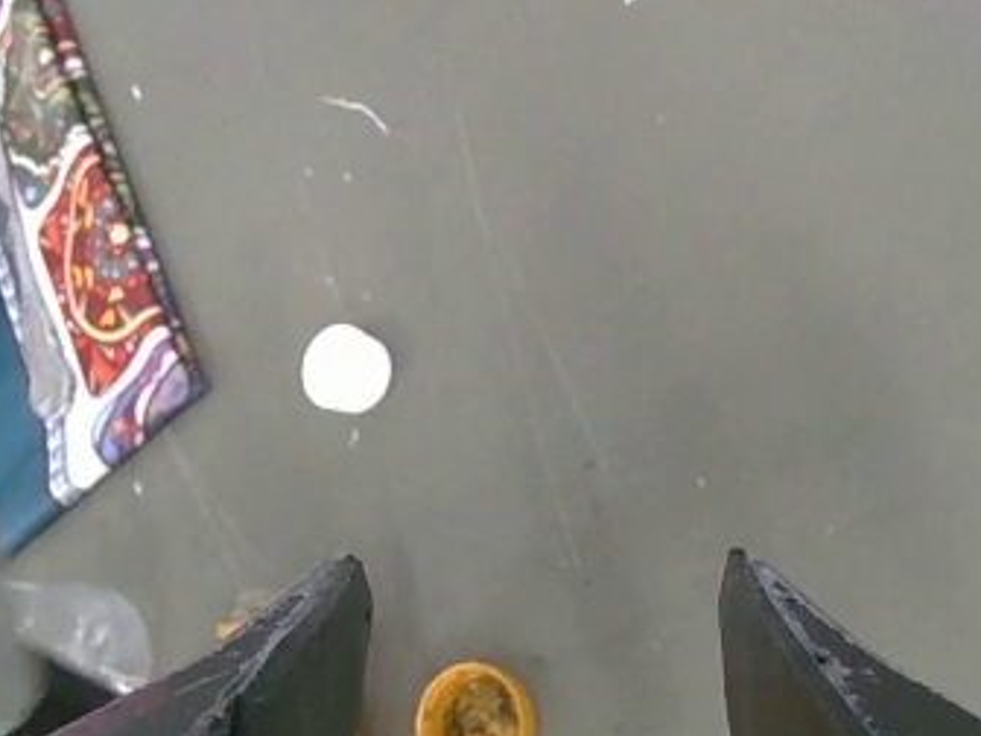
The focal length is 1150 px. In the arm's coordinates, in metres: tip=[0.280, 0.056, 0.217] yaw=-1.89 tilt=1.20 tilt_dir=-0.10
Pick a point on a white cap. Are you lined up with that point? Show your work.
White cap: at (343, 369)
Where the gripper would land if it went straight down: (905, 667)
Gap right in the image ≈ -0.192 m
Gap up in the image ≈ 0.111 m
Image right, in the arm's axes = (cos(yaw), sin(yaw)) = (cos(-1.89), sin(-1.89)) = (-0.314, -0.949)
Image up, in the arm's axes = (-sin(yaw), cos(yaw)) = (0.949, -0.314)
Move = gap right × image right + gap up × image up = -0.192 × (-0.314, -0.949) + 0.111 × (0.949, -0.314) = (0.166, 0.147) m
New position = tip + move = (0.280, 0.056) + (0.166, 0.147) = (0.446, 0.203) m
Length of the move = √(0.166² + 0.147²) = 0.222 m
Lined up (within 0.02 m)? 0.222 ≥ 0.02, so no
